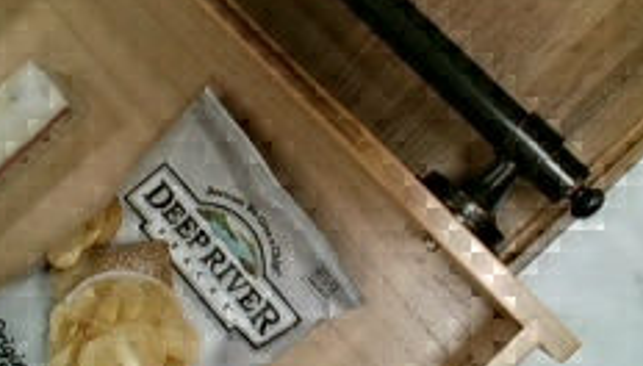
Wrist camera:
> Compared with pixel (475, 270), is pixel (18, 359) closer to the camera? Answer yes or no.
no
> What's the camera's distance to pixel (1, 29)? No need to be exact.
461 mm
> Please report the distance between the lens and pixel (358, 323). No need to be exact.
432 mm
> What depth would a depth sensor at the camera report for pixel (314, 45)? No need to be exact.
457 mm
